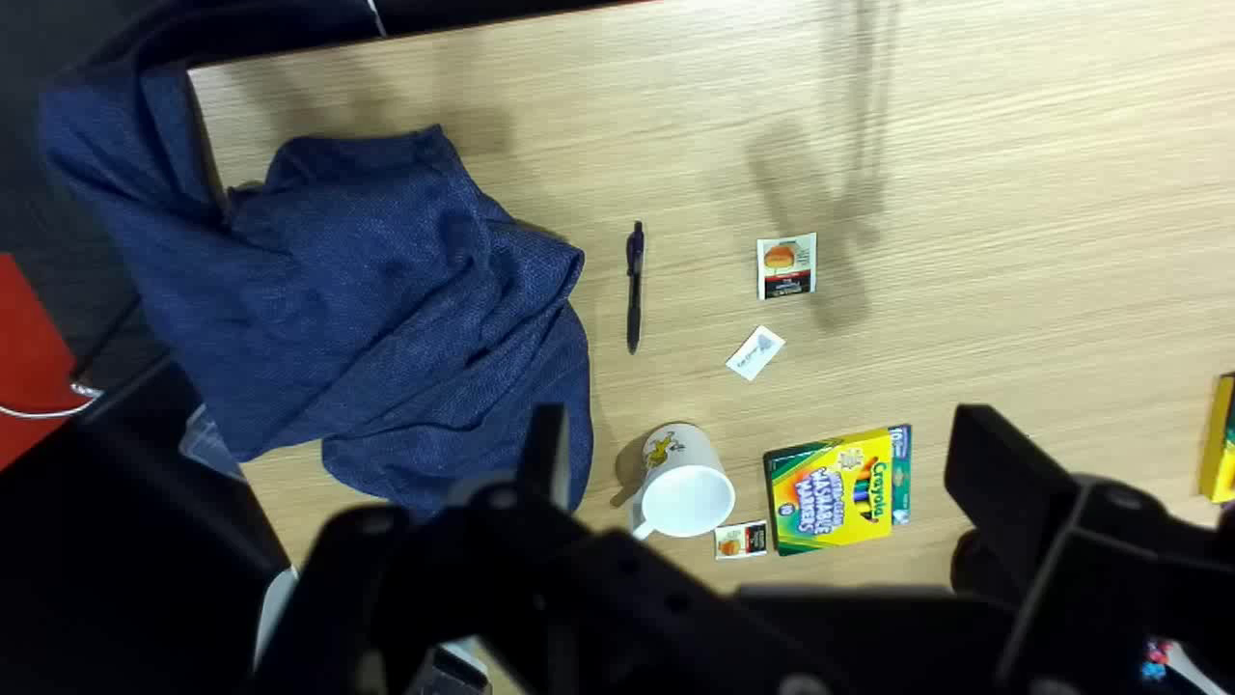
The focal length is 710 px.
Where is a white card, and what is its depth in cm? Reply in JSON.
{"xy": [755, 353], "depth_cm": 75.2}
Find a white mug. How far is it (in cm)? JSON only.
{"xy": [688, 500], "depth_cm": 74.4}
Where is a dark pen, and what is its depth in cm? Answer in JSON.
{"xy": [634, 287], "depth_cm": 68.8}
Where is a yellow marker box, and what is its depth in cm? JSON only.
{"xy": [838, 490], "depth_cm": 86.8}
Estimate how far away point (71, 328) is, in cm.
136.2
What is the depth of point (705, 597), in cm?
8.7
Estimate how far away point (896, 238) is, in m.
0.70
